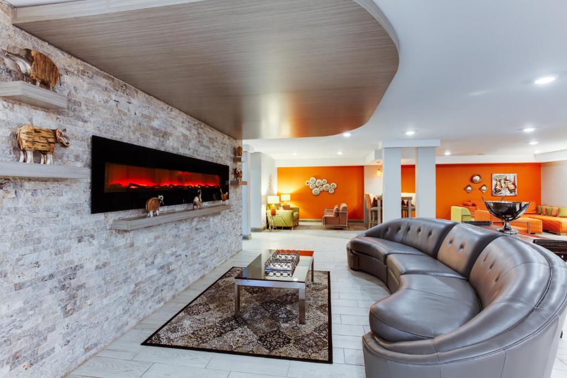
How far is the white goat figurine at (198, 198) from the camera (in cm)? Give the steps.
Edges: (198, 189), (198, 209)
Physical size ≈ 27.3 cm
Size in pixels = 209 − 189 = 20 px
Focal length ≈ 280 px
Depth = focal length × physical size ÷ size in pixels = 280 × 27.3 ÷ 20 = 382.2 cm
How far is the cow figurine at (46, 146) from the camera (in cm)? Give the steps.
Edges: (16, 143), (70, 143)
Physical size ≈ 33.6 cm
Size in pixels = 70 − 16 = 54 px
Depth = focal length × physical size ÷ size in pixels = 280 × 33.6 ÷ 54 = 174.2 cm
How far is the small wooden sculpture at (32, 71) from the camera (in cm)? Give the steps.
Edges: (4, 50), (55, 87)
Physical size ≈ 38.7 cm
Size in pixels = √((55 − 4)² + (87 − 50)²) = 63 px
Depth = focal length × physical size ÷ size in pixels = 280 × 38.7 ÷ 63 = 172.0 cm
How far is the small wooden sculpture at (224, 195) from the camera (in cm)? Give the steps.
Edges: (220, 188), (222, 204)
Physical size ≈ 28.4 cm
Size in pixels = √((222 − 220)² + (204 − 188)²) = 16 px
Depth = focal length × physical size ÷ size in pixels = 280 × 28.4 ÷ 16 = 497.0 cm
